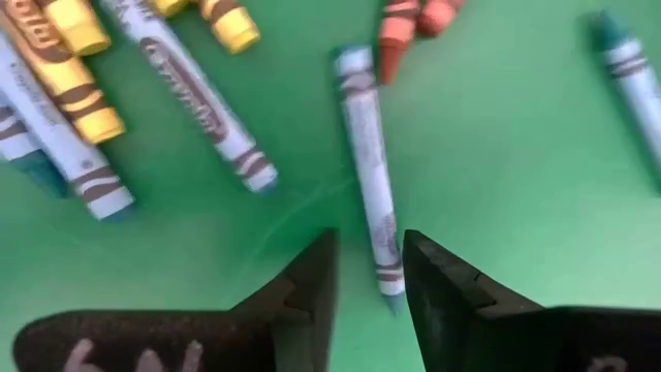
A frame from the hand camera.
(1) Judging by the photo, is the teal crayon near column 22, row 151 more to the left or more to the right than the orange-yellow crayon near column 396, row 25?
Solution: Left.
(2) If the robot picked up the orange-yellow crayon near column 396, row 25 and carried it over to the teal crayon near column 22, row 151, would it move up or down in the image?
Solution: Down.
